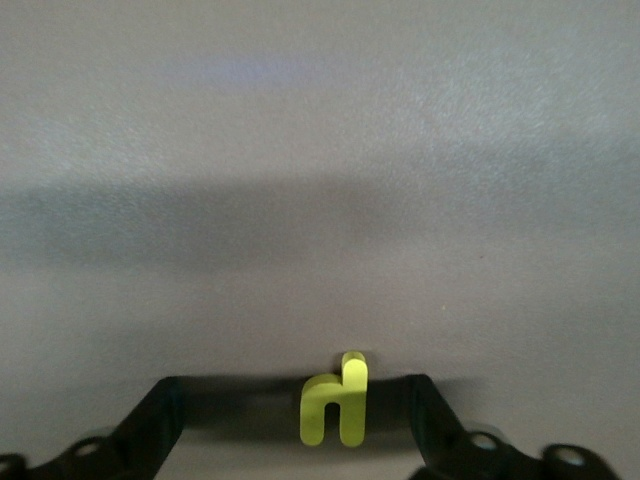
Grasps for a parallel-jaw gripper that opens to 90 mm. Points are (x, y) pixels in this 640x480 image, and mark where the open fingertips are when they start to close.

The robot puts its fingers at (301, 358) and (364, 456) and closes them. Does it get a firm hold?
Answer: Yes

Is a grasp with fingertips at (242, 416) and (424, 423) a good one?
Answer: Yes

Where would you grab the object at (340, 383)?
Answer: [[273, 394], [394, 397]]

